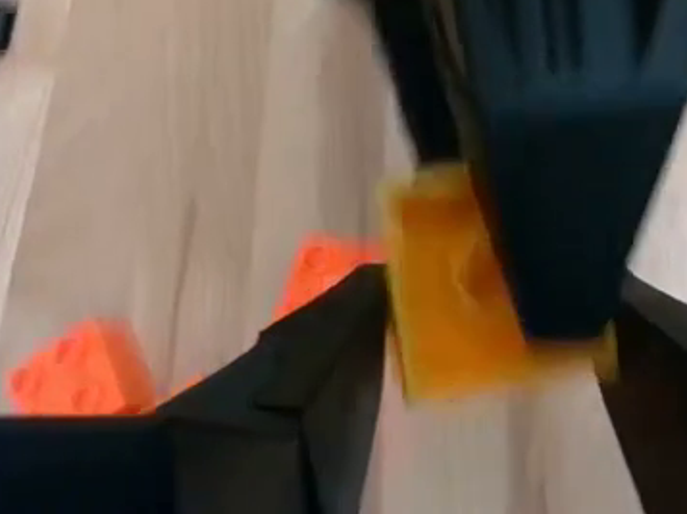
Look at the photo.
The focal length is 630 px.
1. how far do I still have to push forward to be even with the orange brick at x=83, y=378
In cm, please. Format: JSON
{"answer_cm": 6}
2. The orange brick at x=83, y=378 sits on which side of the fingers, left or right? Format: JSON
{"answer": "left"}
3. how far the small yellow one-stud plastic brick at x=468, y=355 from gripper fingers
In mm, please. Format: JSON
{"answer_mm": 23}
